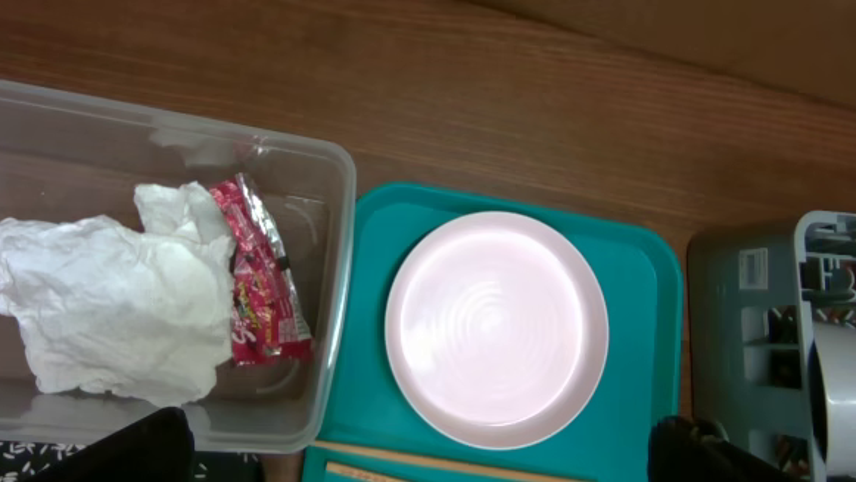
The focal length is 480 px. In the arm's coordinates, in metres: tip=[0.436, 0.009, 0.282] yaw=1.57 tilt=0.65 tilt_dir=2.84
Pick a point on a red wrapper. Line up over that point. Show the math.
Red wrapper: at (271, 336)
Where the gripper would land: (339, 365)
Gap right in the image: about -0.051 m
Gap up in the image: about 0.021 m
Image right, in the arm's axes = (cos(yaw), sin(yaw)) = (cos(1.57), sin(1.57)) = (0.001, 1.000)
Image up, in the arm's axes = (-sin(yaw), cos(yaw)) = (-1.000, 0.001)
Move = gap right * image right + gap up * image up = -0.051 * (0.001, 1.000) + 0.021 * (-1.000, 0.001) = (-0.021, -0.051) m
New position = tip + move = (0.436, 0.009) + (-0.021, -0.051) = (0.415, -0.042) m
Distance to move = sqrt((-0.021)^2 + (-0.051)^2) = 0.055 m
Lined up before the move (within 0.02 m)? 0.055 >= 0.02, so no
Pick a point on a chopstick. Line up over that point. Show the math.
Chopstick: at (413, 460)
Where the gripper would land: (339, 365)
Gap right in the image: about 0.059 m
Gap up in the image: about -0.072 m
Image right, in the arm's axes = (cos(yaw), sin(yaw)) = (cos(1.57), sin(1.57)) = (0.001, 1.000)
Image up, in the arm's axes = (-sin(yaw), cos(yaw)) = (-1.000, 0.001)
Move = gap right * image right + gap up * image up = 0.059 * (0.001, 1.000) + (-0.072) * (-1.000, 0.001) = (0.072, 0.059) m
New position = tip + move = (0.436, 0.009) + (0.072, 0.059) = (0.508, 0.068) m
Distance to move = sqrt(0.072^2 + 0.059^2) = 0.093 m
Lined up before the move (within 0.02 m)? 0.093 >= 0.02, so no
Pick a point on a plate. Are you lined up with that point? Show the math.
Plate: at (495, 310)
Where the gripper would land: (339, 365)
Gap right in the image: about 0.127 m
Gap up in the image: about 0.046 m
Image right, in the arm's axes = (cos(yaw), sin(yaw)) = (cos(1.57), sin(1.57)) = (0.001, 1.000)
Image up, in the arm's axes = (-sin(yaw), cos(yaw)) = (-1.000, 0.001)
Move = gap right * image right + gap up * image up = 0.127 * (0.001, 1.000) + 0.046 * (-1.000, 0.001) = (-0.046, 0.127) m
New position = tip + move = (0.436, 0.009) + (-0.046, 0.127) = (0.390, 0.136) m
Distance to move = sqrt((-0.046)^2 + 0.127^2) = 0.135 m
Lined up (within 0.02 m)? 0.135 >= 0.02, so no
